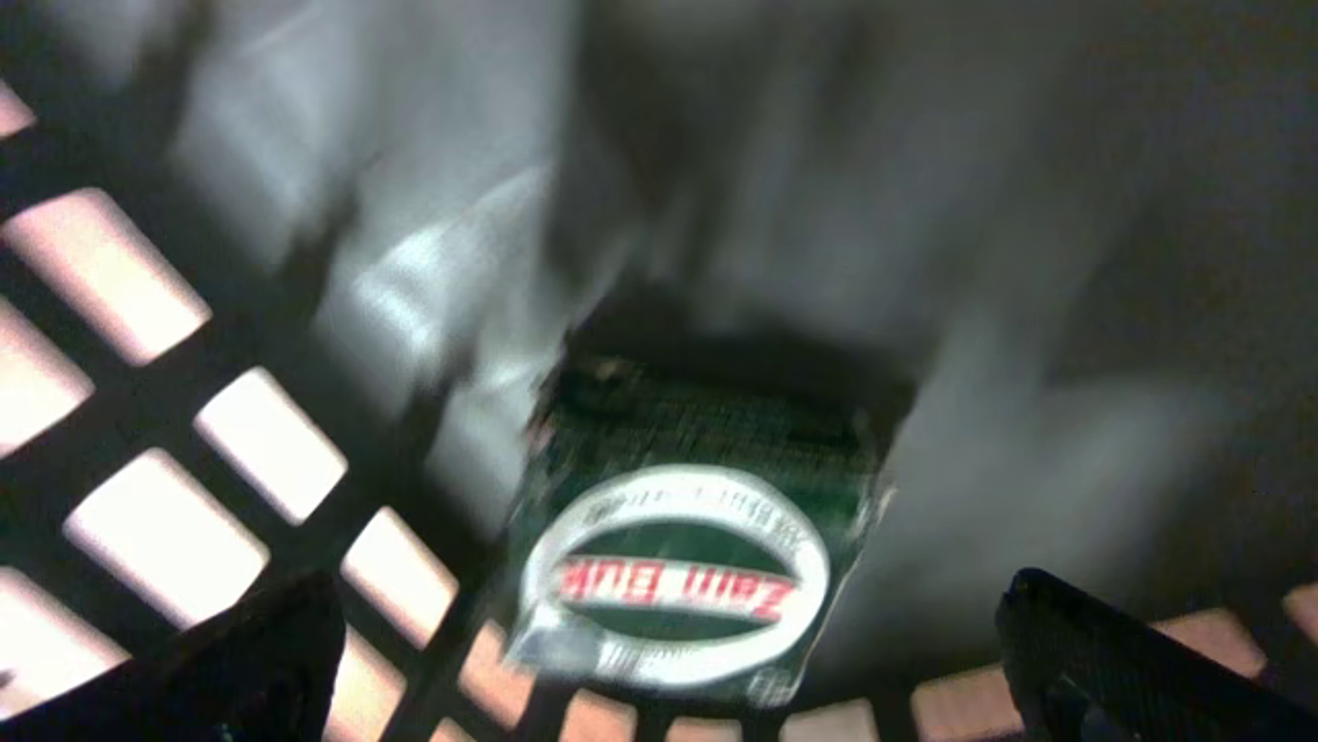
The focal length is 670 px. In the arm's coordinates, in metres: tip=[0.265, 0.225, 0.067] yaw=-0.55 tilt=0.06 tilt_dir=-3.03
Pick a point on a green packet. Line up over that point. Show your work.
Green packet: pixel (707, 491)
Where the gripper would land: (663, 519)
Offset right in the picture ≈ 0.007 m
Offset up in the picture ≈ 0.006 m
Picture right, in the arm's axes = (cos(yaw), sin(yaw)) = (cos(-0.55), sin(-0.55)) = (0.853, -0.523)
Picture up, in the arm's axes = (-sin(yaw), cos(yaw)) = (0.523, 0.853)
Move = offset right × picture right + offset up × picture up = 0.007 × (0.853, -0.523) + 0.006 × (0.523, 0.853) = (0.009, 0.001) m
New position = tip + move = (0.265, 0.225) + (0.009, 0.001) = (0.274, 0.226) m
Length of the move = √(0.009² + 0.001²) = 0.009 m
Lined up to begin with (within 0.02 m)? 0.009 < 0.02, so yes
